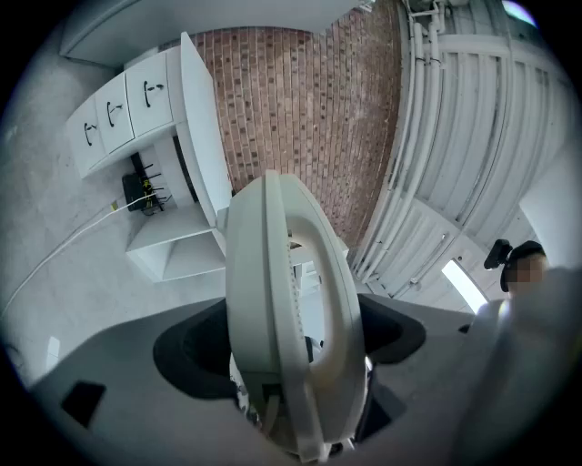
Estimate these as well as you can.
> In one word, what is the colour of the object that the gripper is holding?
Cream
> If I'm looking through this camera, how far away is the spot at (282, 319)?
Somewhere near 6 centimeters.
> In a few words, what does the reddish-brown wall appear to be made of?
Bricks and mortar
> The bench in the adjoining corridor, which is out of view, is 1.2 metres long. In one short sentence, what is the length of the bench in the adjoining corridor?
The bench is 1.2 metres long.
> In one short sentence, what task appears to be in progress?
The gripper appears to be holding or moving an object with a handle-like opening.
